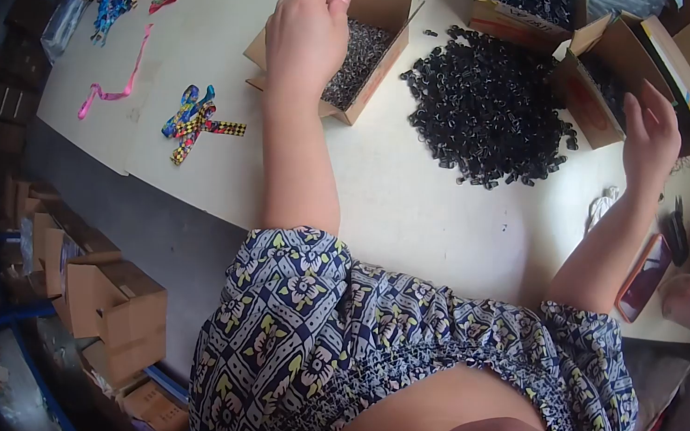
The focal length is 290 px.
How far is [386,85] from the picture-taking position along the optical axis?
0.391 meters

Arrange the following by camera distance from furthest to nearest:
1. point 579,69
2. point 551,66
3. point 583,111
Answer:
1. point 551,66
2. point 583,111
3. point 579,69

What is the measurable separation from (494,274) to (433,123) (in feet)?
0.754

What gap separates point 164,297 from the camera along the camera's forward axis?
1231 millimetres

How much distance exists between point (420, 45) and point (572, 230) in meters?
0.371

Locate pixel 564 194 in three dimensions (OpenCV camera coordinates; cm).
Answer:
(32.1, -2.8, 33.1)

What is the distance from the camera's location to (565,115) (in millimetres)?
324

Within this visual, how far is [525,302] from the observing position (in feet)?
1.126

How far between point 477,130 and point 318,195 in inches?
9.08

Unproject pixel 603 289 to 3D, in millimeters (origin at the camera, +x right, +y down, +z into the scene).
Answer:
(285, 89, 216)

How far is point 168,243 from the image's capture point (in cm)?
134.4

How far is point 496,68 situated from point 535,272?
0.306m

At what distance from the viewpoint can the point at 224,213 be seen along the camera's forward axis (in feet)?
1.440

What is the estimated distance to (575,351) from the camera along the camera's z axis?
196 millimetres

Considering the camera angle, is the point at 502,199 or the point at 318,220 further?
the point at 502,199

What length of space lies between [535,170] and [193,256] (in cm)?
143.2

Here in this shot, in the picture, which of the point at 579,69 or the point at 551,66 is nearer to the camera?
the point at 579,69

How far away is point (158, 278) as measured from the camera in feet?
4.594

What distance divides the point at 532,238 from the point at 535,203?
52 mm

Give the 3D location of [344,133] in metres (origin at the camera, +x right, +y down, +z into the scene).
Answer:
(-0.003, -0.118, 0.406)

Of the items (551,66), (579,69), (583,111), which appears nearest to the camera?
(579,69)

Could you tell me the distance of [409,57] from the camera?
15.09 inches
